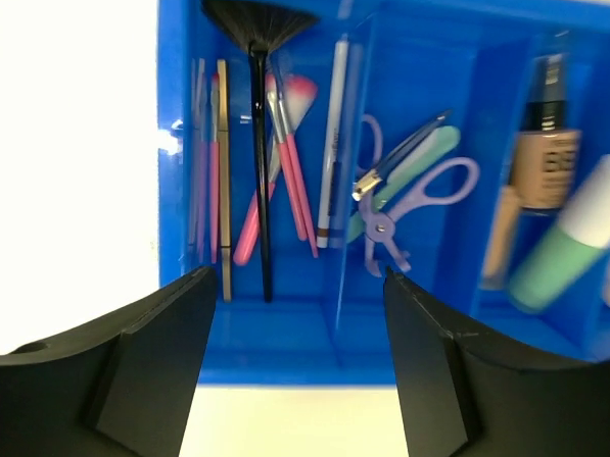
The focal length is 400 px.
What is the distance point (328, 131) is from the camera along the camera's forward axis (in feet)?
0.831

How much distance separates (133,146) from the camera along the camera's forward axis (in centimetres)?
25.4

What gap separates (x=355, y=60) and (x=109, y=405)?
8.15 inches

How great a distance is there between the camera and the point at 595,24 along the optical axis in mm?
185

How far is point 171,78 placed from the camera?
173 millimetres

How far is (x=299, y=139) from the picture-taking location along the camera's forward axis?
10.27 inches

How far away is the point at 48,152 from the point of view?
0.822 ft

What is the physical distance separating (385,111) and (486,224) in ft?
0.314

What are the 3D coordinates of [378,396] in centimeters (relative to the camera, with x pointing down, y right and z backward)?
(13.8, 6.0, -32.5)

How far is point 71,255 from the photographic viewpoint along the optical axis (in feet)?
0.885

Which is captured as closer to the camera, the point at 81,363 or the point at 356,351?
the point at 81,363

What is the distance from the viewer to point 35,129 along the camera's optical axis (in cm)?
24.6

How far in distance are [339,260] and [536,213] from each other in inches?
5.34

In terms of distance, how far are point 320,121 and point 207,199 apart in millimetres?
87

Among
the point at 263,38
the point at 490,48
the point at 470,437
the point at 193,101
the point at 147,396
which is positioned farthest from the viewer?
the point at 490,48

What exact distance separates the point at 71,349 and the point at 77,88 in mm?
220

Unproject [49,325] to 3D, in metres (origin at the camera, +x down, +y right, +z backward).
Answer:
(0.068, -0.179, -0.282)

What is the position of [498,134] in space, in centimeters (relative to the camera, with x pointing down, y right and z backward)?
(-5.4, 11.1, -22.7)

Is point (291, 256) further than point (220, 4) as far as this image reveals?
Yes

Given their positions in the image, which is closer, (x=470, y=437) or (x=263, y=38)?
(x=470, y=437)

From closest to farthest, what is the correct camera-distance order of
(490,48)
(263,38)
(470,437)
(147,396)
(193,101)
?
(470,437), (147,396), (193,101), (263,38), (490,48)

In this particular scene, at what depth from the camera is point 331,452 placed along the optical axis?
0.336 m

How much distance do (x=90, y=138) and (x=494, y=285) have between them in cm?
28.3
